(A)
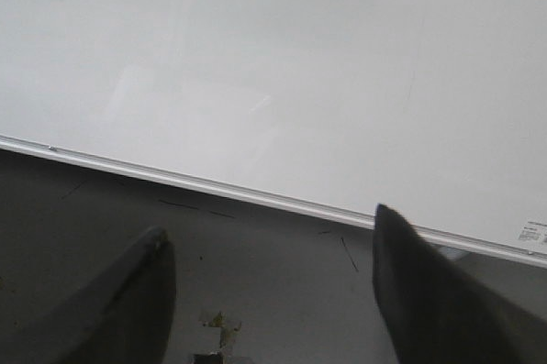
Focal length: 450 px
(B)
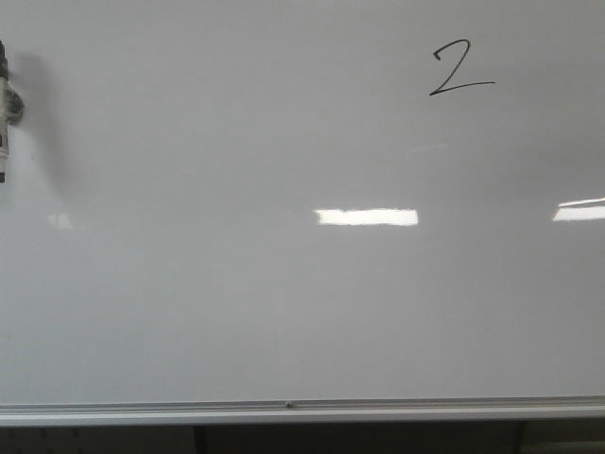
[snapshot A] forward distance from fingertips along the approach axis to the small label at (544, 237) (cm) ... 29.0
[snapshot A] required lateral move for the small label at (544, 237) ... right
